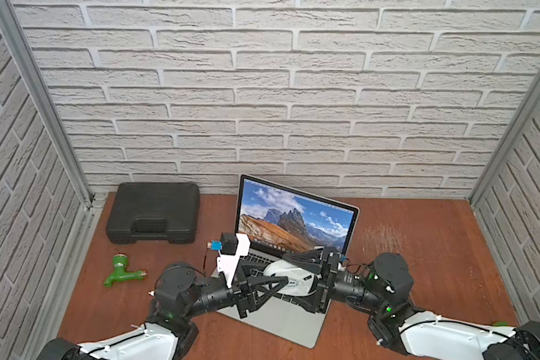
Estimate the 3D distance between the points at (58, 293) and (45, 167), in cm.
32.8
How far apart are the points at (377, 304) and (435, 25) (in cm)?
62.2
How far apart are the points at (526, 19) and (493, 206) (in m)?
0.503
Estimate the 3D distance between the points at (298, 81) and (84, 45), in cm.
49.5
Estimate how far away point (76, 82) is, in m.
0.979
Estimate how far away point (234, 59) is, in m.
0.940
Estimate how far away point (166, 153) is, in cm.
114.9
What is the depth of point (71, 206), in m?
1.200
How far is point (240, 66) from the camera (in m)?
0.953
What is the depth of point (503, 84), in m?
0.979
